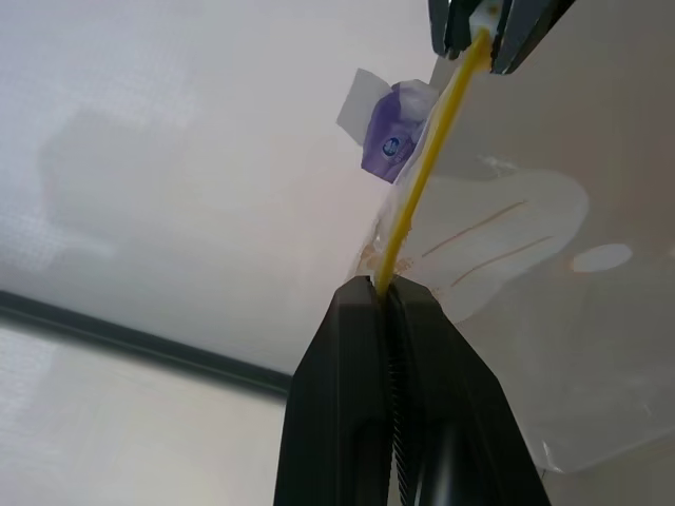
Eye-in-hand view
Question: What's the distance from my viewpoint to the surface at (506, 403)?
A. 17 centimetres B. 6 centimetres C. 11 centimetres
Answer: B. 6 centimetres

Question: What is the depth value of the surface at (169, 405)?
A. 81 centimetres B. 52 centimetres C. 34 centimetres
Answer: A. 81 centimetres

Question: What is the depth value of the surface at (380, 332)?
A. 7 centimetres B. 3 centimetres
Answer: A. 7 centimetres

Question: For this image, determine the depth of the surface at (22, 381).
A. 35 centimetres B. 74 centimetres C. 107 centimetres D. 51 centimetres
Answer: B. 74 centimetres

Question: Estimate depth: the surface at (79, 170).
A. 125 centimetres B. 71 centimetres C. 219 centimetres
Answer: B. 71 centimetres

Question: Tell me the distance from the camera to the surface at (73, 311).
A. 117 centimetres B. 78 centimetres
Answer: B. 78 centimetres

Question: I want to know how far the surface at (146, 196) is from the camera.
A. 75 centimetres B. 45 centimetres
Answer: A. 75 centimetres

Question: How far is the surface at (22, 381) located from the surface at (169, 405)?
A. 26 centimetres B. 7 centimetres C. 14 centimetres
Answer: A. 26 centimetres

